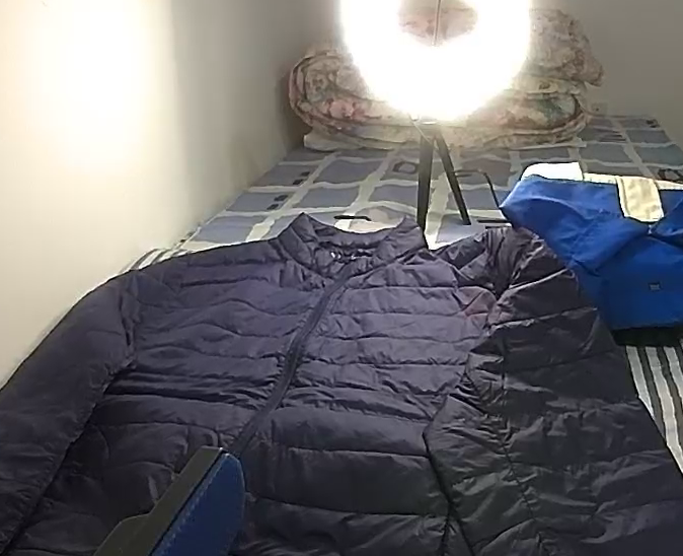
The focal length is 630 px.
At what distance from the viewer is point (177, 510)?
0.103 meters

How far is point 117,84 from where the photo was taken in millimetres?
985

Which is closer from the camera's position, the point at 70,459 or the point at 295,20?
the point at 70,459

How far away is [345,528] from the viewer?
0.449m

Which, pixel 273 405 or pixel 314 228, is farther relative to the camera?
pixel 314 228

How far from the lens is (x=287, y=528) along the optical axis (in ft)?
1.504

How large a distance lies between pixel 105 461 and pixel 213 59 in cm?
96.4

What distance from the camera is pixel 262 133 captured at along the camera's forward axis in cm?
150.5

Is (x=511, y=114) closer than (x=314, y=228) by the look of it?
No

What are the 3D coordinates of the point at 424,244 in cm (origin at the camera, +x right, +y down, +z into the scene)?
(11.3, -4.6, 85.1)

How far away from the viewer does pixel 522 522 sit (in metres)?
0.424

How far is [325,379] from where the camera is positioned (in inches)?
24.20

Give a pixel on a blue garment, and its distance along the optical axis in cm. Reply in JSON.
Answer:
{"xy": [650, 245], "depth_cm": 63.2}

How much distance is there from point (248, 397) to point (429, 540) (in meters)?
0.244

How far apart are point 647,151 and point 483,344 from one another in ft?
3.168

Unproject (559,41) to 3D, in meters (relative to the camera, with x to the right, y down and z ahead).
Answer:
(0.477, -0.540, 1.277)

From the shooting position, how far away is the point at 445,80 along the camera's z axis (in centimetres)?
95.2

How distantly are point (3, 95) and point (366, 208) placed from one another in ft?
2.072
